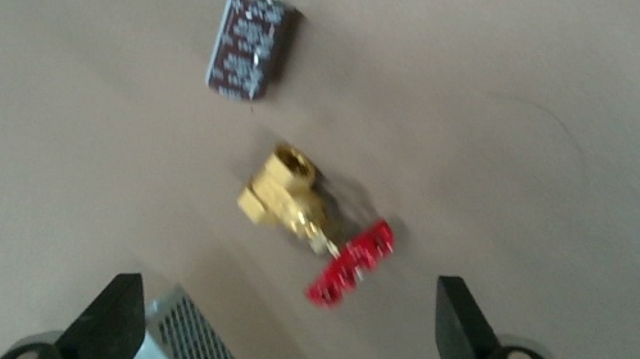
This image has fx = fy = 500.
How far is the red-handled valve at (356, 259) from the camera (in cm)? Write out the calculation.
Actual span ≈ 4.8 cm
Opposite edges: (312, 302), (390, 227)
Span in pixels = √((390 - 312)² + (302 - 227)²) = 108 px
Distance = focal length · actual span / span in pixels = 500 · 4.8 / 108 = 22.2 cm
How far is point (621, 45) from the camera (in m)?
0.21
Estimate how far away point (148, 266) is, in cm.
29.5
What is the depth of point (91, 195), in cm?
29.3
